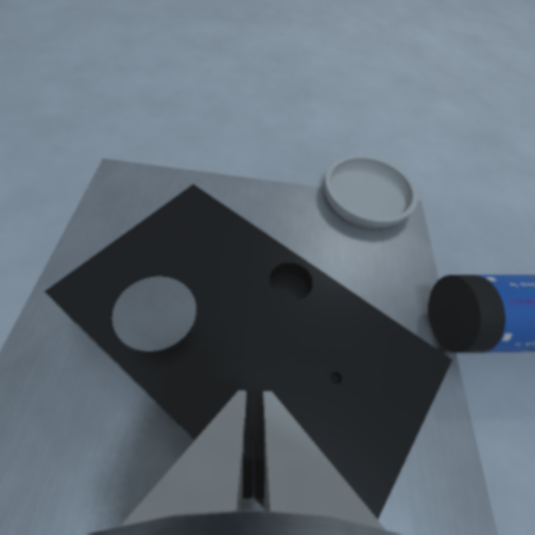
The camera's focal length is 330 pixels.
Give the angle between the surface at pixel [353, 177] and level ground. 0°.
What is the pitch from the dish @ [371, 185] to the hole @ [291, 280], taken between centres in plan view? 5in.
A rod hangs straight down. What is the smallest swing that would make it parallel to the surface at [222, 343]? 90°.
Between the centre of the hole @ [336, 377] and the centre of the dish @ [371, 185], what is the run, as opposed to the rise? 7in.
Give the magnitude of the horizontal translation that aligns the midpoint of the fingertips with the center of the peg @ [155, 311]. 3in.
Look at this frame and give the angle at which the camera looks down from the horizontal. 57°.
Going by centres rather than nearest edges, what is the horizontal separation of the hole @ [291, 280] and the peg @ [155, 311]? 3in.
